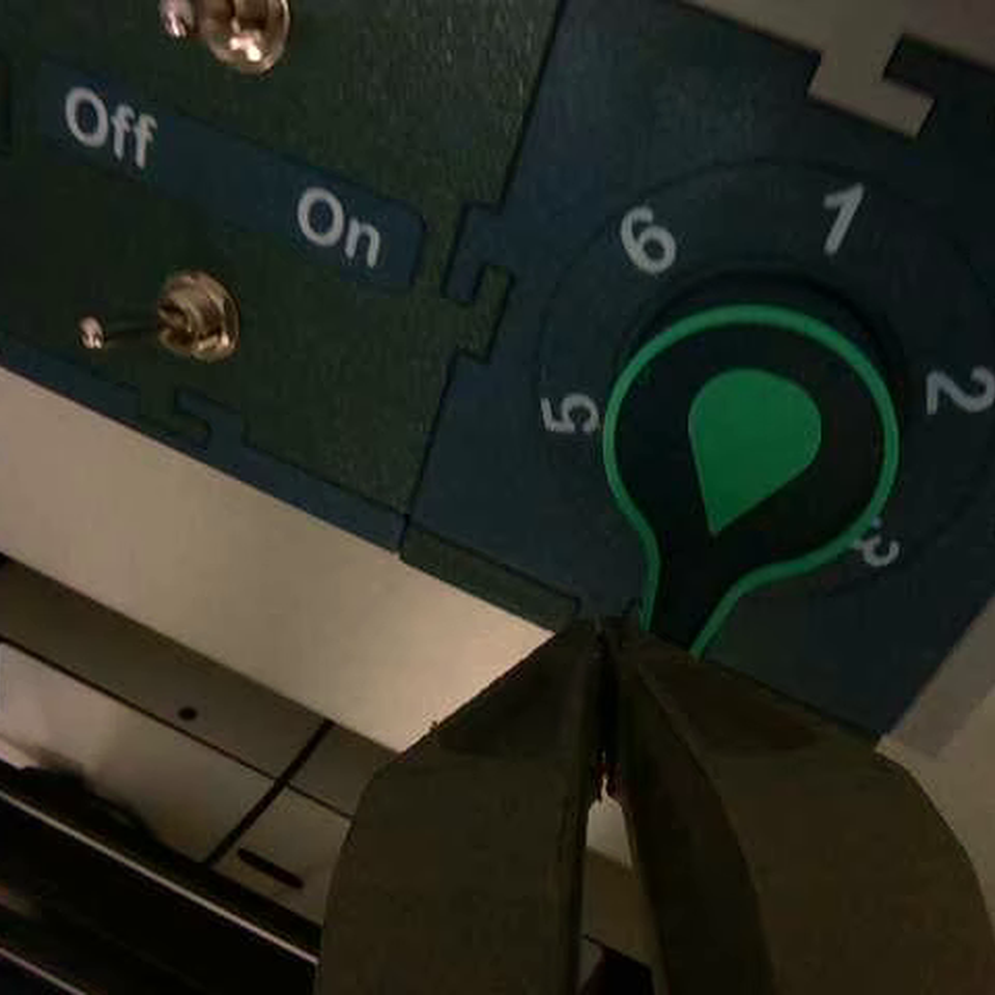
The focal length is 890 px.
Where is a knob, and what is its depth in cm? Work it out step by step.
Position in the image: (751, 448)
Edges: (617, 501), (896, 429)
Apparent size = sqrt((896 - 617)**2 + (501 - 429)**2) = 288 px
Physical size ~ 4.0 cm
Distance = focal length * physical size / apparent size = 890 * 4.0 / 288 = 12.4 cm
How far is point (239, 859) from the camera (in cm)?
51.7
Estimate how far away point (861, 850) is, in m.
0.072
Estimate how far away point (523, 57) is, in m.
0.129
